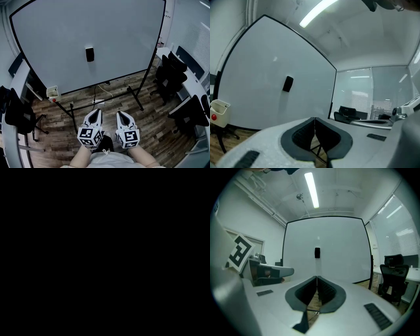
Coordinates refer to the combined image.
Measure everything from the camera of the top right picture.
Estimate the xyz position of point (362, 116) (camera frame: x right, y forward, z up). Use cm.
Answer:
(127.1, 118.7, -85.1)

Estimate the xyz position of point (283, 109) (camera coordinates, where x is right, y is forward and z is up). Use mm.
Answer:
(-229, 377, -180)

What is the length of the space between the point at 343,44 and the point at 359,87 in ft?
6.239

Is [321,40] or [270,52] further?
[321,40]

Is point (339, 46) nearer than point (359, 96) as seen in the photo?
No

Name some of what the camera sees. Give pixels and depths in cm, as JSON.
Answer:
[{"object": "eraser", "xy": [288, 83], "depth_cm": 39.1}]

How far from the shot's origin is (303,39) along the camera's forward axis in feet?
1.693

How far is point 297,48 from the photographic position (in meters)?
0.475

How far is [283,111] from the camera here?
1.223 ft

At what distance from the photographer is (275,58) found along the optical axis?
35.4cm

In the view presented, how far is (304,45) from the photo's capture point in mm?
529

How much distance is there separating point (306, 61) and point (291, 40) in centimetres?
22.5

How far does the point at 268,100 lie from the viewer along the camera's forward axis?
1.028 ft

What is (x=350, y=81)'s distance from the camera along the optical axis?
69.38 inches

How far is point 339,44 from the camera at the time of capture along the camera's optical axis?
2.238m

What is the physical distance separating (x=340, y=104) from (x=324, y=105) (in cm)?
132.9

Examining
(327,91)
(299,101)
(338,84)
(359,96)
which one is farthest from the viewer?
(338,84)

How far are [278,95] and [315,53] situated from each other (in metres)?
0.559
